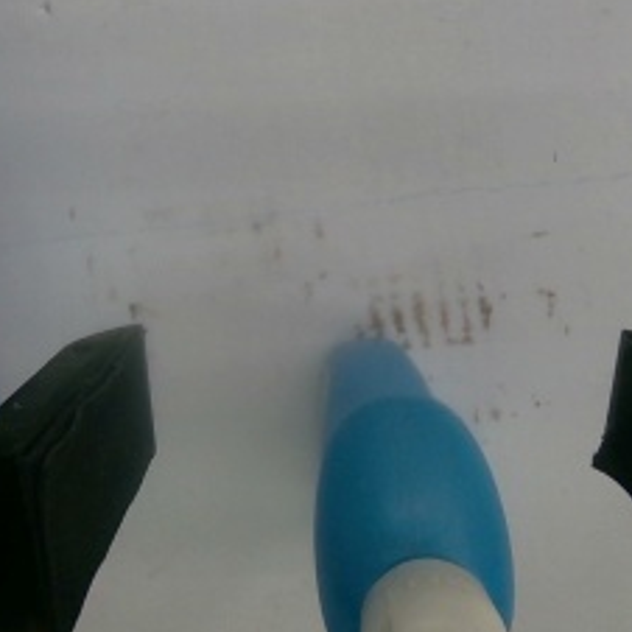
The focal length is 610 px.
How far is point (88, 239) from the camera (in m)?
0.31
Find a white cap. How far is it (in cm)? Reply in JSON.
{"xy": [429, 613], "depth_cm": 13.1}
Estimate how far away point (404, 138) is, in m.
0.31
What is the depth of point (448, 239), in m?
0.31
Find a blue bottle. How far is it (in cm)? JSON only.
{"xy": [412, 535], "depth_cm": 14.9}
